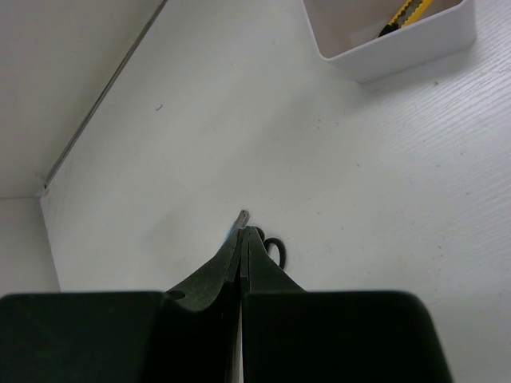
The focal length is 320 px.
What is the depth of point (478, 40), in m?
0.227
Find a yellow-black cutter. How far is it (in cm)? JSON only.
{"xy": [403, 14], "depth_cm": 23.7}
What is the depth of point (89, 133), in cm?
60.3
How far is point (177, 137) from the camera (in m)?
0.438
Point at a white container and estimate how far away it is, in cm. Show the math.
Location: (375, 60)
Edge pixels: (314, 41), (473, 41)
Size in pixels = 473 - 314 = 159 px
Real size ≈ 11.5 cm
Distance from the camera = focal length · real size / size in pixels = 320 · 11.5 / 159 = 23.1 cm
